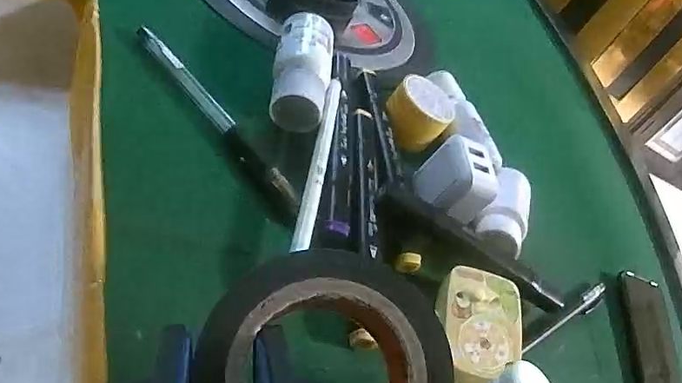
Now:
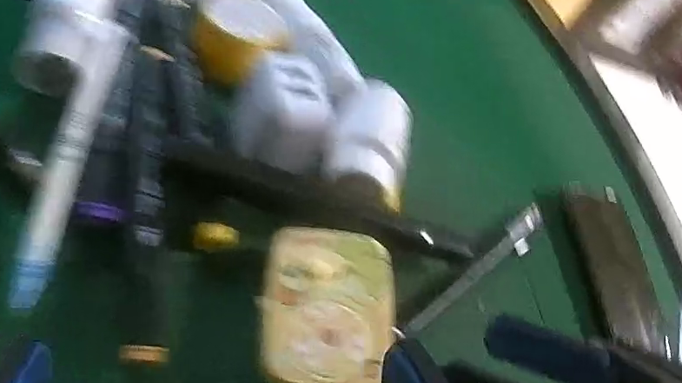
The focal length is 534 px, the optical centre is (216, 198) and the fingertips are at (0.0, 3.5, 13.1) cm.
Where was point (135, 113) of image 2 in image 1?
[360, 158]
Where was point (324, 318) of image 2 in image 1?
[481, 330]
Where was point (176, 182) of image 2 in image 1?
[385, 216]
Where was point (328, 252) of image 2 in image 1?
[483, 285]
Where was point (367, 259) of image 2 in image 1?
[507, 294]
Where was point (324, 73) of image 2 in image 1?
[490, 155]
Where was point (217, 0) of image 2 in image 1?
[409, 80]
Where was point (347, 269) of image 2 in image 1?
[494, 299]
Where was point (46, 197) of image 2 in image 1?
[307, 212]
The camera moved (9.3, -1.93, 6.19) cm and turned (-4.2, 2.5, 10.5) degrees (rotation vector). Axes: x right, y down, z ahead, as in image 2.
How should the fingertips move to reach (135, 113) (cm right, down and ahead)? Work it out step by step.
In image 1: (360, 158)
Lens distortion: small
Without the rotation = (360, 158) rotated by (4.2, -2.5, -10.5) degrees = (323, 96)
Parallax in x = 323 - 135 = 188 px
Pixels from centre = 323 - 216 = 107 px
Depth = (focal length * move right - pixels from centre * move ahead) / parallax = (534 * 9.3 - 107 * 6.19) / 188 = (4966.2 - 662.33) / 188 = 4303.87 / 188 = 22.9 cm
Right of the camera = (x - centre x) * depth / focal length = (135 - 216) * 22.9 / 534 = -3.5 cm
Down from the camera = (y - centre y) * depth / focal length = (113 - 198) * 22.9 / 534 = -3.6 cm
From the fingertips = (right, down, depth) - fingertips = (-3.5, -3.6, 22.9) - (0.0, 3.5, 13.1) = (-3.5, -7.1, 9.8) cm
Is that point where the fingertips would close? no
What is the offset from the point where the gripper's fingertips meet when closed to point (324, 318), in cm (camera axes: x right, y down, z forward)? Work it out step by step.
In image 1: (481, 330)
Lens distortion: too large to triangulate
Estimated depth: about 18.5 cm
Right of the camera: about 3.8 cm
Down from the camera: about 4.3 cm
From the fingertips = (right, down, depth) - fingertips = (3.8, 4.3, 18.5) - (0.0, 3.5, 13.1) = (3.8, 0.8, 5.4) cm
Is that point where the fingertips would close? no
